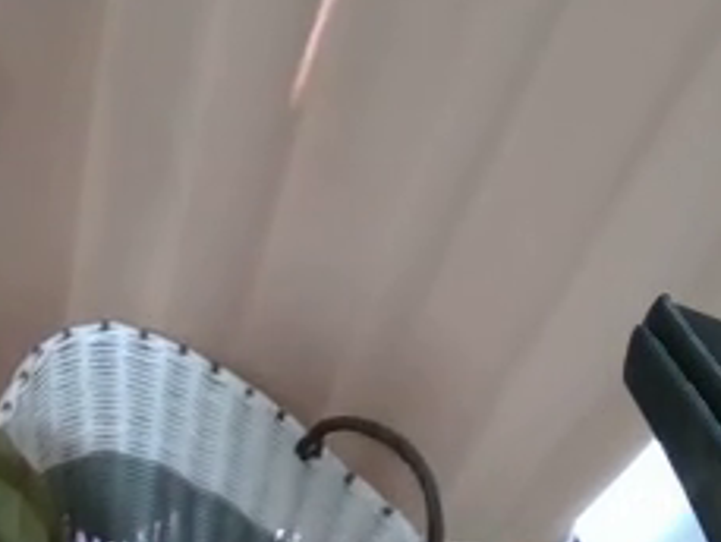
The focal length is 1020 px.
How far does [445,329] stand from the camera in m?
1.025

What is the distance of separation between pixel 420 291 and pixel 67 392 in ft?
1.141

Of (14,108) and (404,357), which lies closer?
(14,108)

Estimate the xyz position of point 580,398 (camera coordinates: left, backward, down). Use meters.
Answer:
(-0.225, -1.104, 0.136)

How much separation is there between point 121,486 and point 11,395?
19.1cm

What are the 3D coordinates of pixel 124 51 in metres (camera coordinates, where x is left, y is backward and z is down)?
(0.172, -0.745, -0.158)

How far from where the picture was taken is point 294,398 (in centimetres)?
105.8

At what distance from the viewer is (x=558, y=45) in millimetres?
830

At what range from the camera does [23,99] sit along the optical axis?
754 mm

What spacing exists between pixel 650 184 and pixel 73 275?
496 mm

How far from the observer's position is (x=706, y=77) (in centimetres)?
84.7

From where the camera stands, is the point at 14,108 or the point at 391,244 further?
the point at 391,244

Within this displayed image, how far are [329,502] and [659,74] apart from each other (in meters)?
0.414

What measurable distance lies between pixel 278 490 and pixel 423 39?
0.365 m

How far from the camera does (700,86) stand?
2.791 feet

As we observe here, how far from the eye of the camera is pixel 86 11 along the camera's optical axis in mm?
715

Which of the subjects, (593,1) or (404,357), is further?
(404,357)

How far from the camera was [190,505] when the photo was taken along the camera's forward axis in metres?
0.889

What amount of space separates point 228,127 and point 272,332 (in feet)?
0.821

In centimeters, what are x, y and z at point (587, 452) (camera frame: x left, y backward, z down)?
(-24.7, -116.9, 20.3)

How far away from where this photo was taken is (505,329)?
1.025 m
